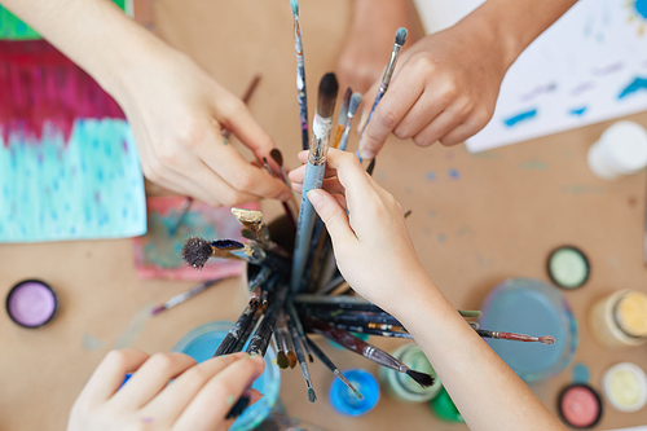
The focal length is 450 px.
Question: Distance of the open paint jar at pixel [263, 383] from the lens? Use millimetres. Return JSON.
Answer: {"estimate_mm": 394}

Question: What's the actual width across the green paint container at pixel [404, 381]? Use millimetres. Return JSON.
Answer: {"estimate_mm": 48}

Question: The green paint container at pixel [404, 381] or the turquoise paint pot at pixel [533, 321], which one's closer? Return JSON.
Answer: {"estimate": "green paint container"}

